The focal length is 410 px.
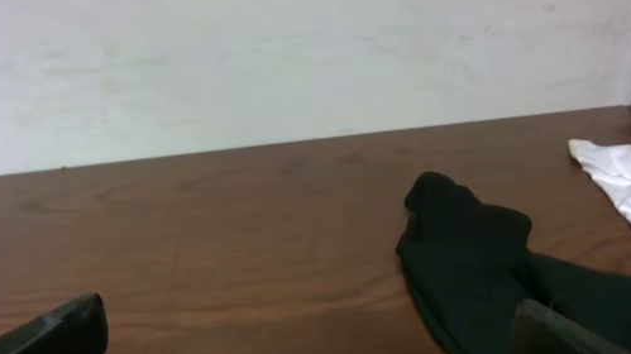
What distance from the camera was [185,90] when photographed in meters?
0.57

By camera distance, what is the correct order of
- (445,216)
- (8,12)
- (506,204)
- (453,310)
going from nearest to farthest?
(453,310) < (445,216) < (506,204) < (8,12)

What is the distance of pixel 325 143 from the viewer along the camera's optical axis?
2.004 ft

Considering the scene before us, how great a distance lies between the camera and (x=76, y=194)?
1.742 feet

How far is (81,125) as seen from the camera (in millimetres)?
580

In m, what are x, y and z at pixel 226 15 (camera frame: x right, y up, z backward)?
(-0.115, 0.210, -0.532)

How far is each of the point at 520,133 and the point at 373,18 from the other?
0.881ft

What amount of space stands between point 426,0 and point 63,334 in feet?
1.89

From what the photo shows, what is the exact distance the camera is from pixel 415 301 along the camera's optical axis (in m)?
0.33

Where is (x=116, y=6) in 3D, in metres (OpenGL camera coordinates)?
(-0.252, 0.216, -0.514)

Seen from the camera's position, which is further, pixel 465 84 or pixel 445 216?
pixel 465 84

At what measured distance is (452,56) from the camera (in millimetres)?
589

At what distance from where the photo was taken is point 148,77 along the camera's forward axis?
0.56m

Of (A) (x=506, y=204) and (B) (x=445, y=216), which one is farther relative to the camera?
(A) (x=506, y=204)

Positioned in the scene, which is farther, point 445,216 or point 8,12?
point 8,12

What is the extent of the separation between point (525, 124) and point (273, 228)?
0.43 meters

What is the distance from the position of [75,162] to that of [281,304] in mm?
444

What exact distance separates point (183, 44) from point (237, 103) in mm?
104

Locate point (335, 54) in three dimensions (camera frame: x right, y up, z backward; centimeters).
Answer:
(2.8, 16.9, -57.1)

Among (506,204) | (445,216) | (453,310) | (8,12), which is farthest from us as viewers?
(8,12)

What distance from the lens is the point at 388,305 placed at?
32.8cm

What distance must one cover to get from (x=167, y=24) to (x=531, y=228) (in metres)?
0.49

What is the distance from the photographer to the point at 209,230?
0.44m
